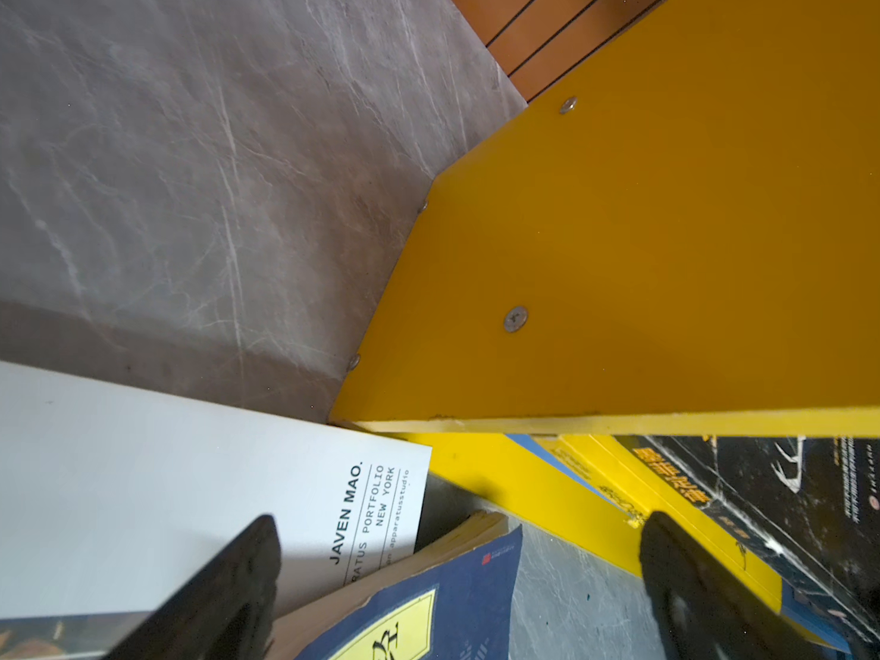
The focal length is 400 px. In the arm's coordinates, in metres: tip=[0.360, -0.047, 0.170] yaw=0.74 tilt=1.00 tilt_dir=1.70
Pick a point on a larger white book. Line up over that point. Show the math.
Larger white book: at (83, 489)
Where the gripper would land: (280, 494)
Offset right in the image ≈ -0.067 m
Offset up in the image ≈ 0.007 m
Image right, in the arm's axes = (cos(yaw), sin(yaw)) = (cos(0.74), sin(0.74)) = (0.738, 0.674)
Image up, in the arm's axes = (-sin(yaw), cos(yaw)) = (-0.674, 0.738)
Move = offset right × image right + offset up × image up = -0.067 × (0.738, 0.674) + 0.007 × (-0.674, 0.738) = (-0.054, -0.040) m
Goal = tip + move = (0.360, -0.047) + (-0.054, -0.040) = (0.306, -0.087) m
Length of the move = √((-0.054)² + (-0.040)²) = 0.067 m
Lined up before the move (within 0.02 m)? 0.067 ≥ 0.02, so no
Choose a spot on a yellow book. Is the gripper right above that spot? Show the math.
Yellow book: at (594, 454)
Where the gripper would land: (280, 494)
Offset right in the image ≈ 0.059 m
Offset up in the image ≈ 0.016 m
Image right, in the arm's axes = (cos(yaw), sin(yaw)) = (cos(0.74), sin(0.74)) = (0.738, 0.674)
Image up, in the arm's axes = (-sin(yaw), cos(yaw)) = (-0.674, 0.738)
Move = offset right × image right + offset up × image up = 0.059 × (0.738, 0.674) + 0.016 × (-0.674, 0.738) = (0.033, 0.052) m
Goal = tip + move = (0.360, -0.047) + (0.033, 0.052) = (0.393, 0.005) m
Length of the move = √(0.033² + 0.052²) = 0.062 m
Lined up (within 0.02 m)? 0.062 ≥ 0.02, so no
